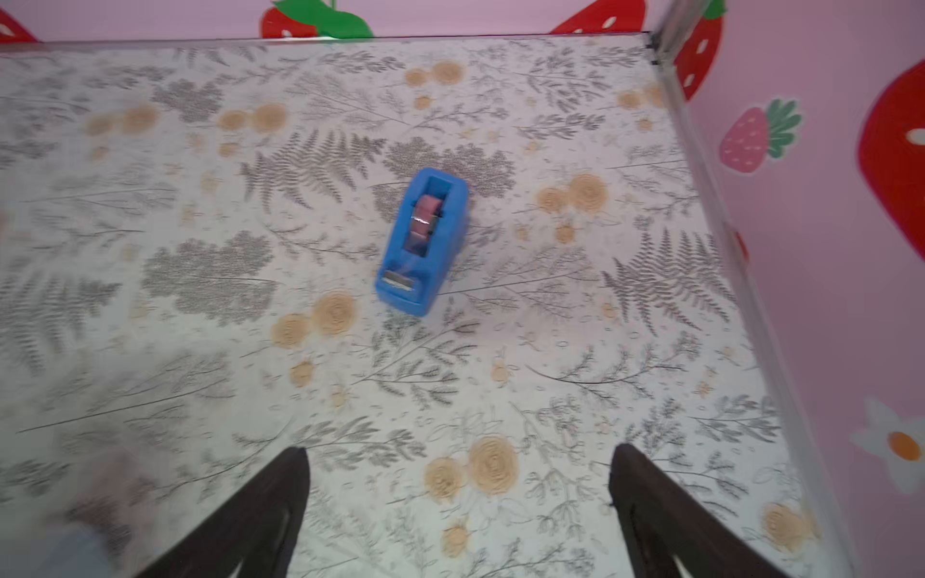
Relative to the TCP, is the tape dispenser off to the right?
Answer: no
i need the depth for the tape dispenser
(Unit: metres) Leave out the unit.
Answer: 0.276
